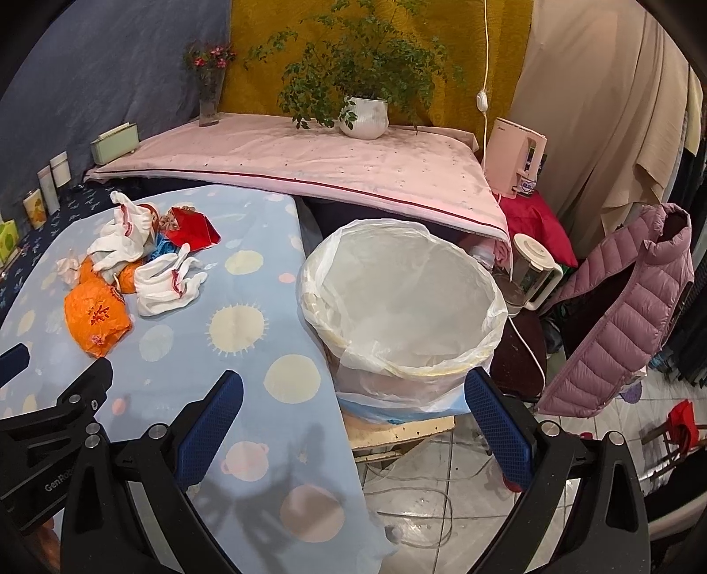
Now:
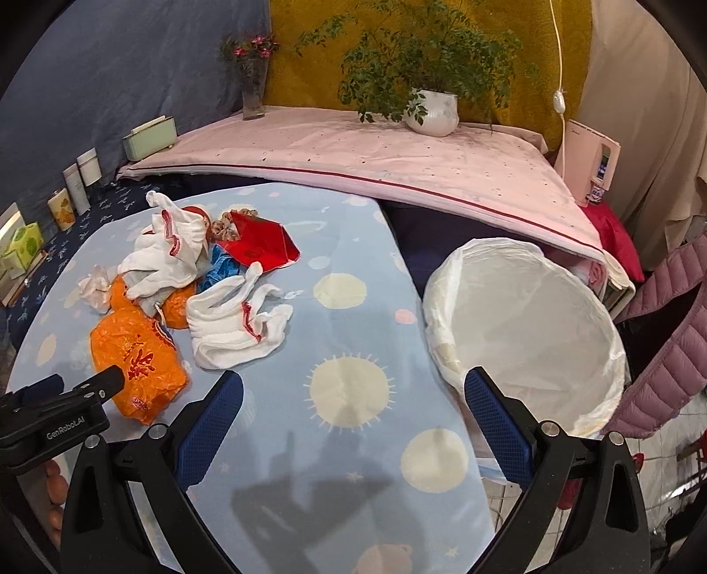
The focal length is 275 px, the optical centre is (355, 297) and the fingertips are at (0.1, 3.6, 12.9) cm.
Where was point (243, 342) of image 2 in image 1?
[170, 296]
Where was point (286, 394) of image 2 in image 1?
[194, 331]
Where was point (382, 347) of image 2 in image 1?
[265, 298]
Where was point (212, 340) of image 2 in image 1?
[150, 296]
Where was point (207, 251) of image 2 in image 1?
[153, 237]
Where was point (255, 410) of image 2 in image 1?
[172, 341]
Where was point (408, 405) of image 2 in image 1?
[276, 337]
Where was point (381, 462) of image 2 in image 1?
[251, 377]
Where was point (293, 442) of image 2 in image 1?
[194, 362]
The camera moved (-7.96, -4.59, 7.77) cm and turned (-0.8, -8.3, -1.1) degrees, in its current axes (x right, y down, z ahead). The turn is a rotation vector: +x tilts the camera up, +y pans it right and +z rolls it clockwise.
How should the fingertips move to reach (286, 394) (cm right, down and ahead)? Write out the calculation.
Same point in image 1: (194, 331)
Lens distortion: significant, but it mostly cancels in the depth
With the camera's turn undone = (194, 331) rotated by (0.8, 8.3, 1.1) degrees = (243, 322)
Shift in y = 322 - 394 = -72 px
Pixels from centre = 322 - 297 = 25 px
Depth = (focal length * move down - pixels from centre * move ahead) / shift = (275 * (-4.59) - 25 * 7.77) / (-72) = (-1262.25 - 194.25) / (-72) = -1456.5 / (-72) = 20.2 cm
Right of the camera: about -5.4 cm
Down from the camera: about 7.7 cm
Offset = (right, down, depth) - fingertips = (-5.4, 7.7, 20.2) - (0.1, 3.6, 12.9) = (-5.5, 4.1, 7.3) cm
Would closing now pinch that exact spot? no
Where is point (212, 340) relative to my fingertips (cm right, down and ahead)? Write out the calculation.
Same point in image 1: (150, 296)
Lens distortion: too large to triangulate
Depth: about 21.2 cm
Right of the camera: about -12.3 cm
Down from the camera: about 3.7 cm
Offset = (right, down, depth) - fingertips = (-12.3, 3.7, 21.2) - (0.1, 3.6, 12.9) = (-12.4, 0.1, 8.3) cm
Would closing now pinch that exact spot? no
